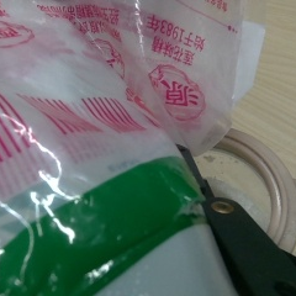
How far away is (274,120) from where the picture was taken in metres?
0.24

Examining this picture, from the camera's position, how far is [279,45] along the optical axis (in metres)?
0.30

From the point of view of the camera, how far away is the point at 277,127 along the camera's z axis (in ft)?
0.76

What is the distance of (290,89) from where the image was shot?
0.26m

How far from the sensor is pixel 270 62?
284mm

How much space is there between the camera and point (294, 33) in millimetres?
304

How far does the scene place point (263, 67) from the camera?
0.926ft

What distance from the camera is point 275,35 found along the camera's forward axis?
0.31 metres

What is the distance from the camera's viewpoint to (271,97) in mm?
254
